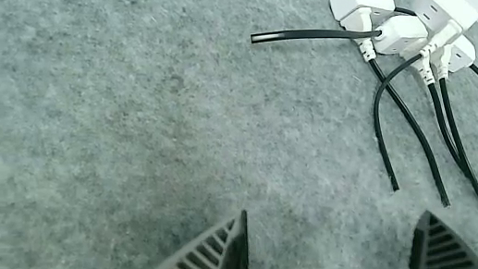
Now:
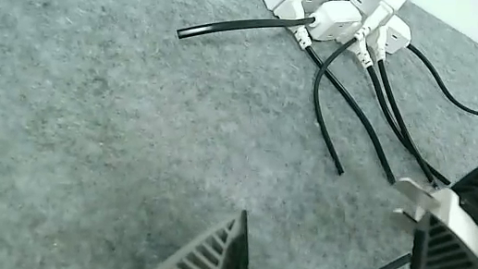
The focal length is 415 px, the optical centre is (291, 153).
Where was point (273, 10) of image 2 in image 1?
[340, 21]
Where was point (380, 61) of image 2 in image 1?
[442, 79]
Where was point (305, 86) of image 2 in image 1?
[366, 99]
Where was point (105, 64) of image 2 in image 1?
[183, 63]
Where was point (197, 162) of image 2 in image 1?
[260, 165]
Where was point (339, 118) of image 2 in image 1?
[397, 134]
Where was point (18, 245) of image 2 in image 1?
[94, 230]
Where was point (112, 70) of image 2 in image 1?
[188, 70]
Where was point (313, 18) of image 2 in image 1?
[380, 32]
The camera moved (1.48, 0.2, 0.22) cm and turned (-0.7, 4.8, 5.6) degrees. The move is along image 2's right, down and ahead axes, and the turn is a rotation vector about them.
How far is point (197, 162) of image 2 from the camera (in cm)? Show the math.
Match in image 1: (260, 165)
Lens distortion: small
Corrected for the turn = (260, 165) rotated by (0.7, -4.8, -5.6) degrees = (226, 165)
Disparity in x = 226 - 197 = 29 px
Pixels from centre = 226 - 291 = -65 px
Depth = (focal length × move right - pixels from centre × move ahead) / disparity = (415 × 1.48 - (-65) × 0.22) / 29 = (614.2 - (-14.3)) / 29 = 628.5 / 29 = 21.7 cm
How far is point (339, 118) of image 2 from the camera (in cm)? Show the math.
Match in image 1: (397, 134)
Lens distortion: small
Corrected for the turn = (397, 134) rotated by (0.7, -4.8, -5.6) degrees = (358, 121)
Disparity in x = 358 - 339 = 19 px
Pixels from centre = 358 - 291 = 67 px
Depth = (focal length × move right - pixels from centre × move ahead) / disparity = (415 × 1.48 - 67 × 0.22) / 19 = (614.2 - 14.74) / 19 = 599.46 / 19 = 31.6 cm
